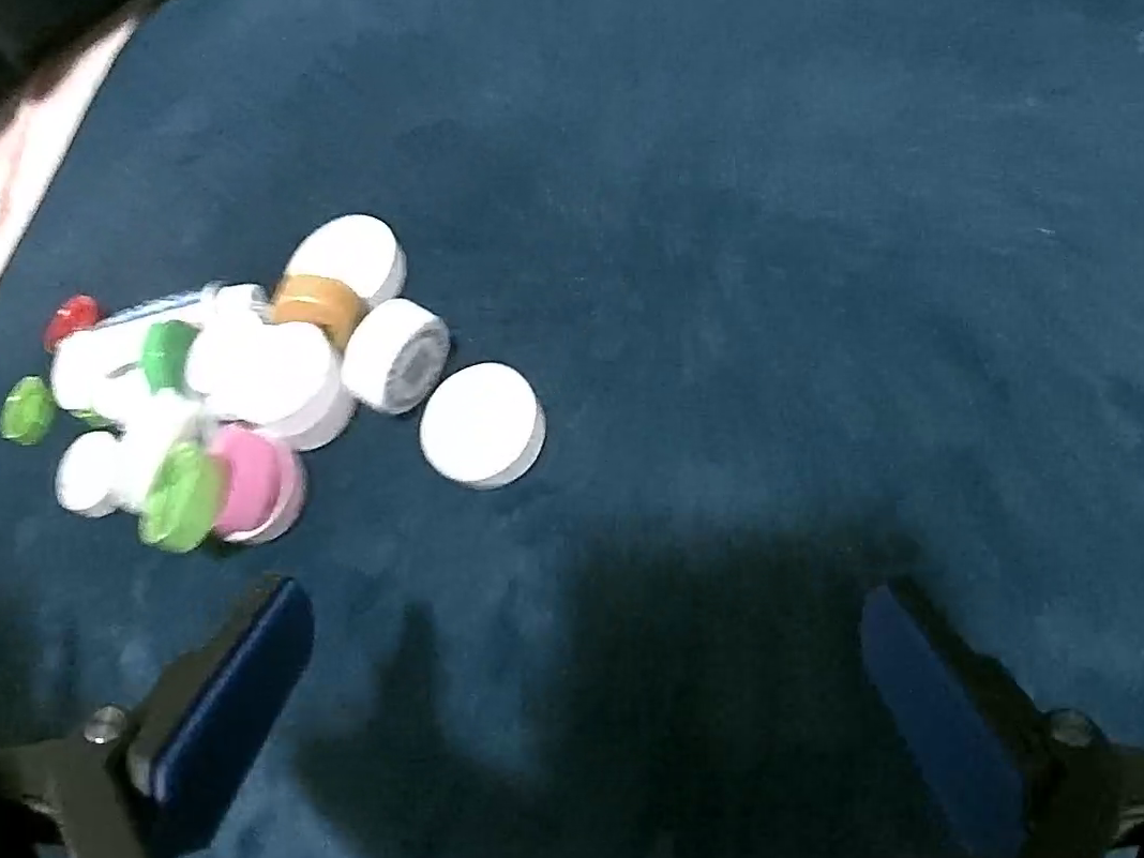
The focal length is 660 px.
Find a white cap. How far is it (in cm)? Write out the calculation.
Position in the image: (483, 423)
Endpoints: (424, 457), (536, 401)
Size in pixels = √((536 − 424)² + (457 − 401)²) = 125 px
True size ≈ 3.0 cm
Depth = focal length × true size ÷ size in pixels = 660 × 3.0 ÷ 125 = 15.8 cm
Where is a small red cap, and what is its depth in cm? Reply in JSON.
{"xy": [79, 312], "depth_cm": 21.6}
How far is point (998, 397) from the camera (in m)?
0.13
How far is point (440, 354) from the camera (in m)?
0.17
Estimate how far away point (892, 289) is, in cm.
15.0
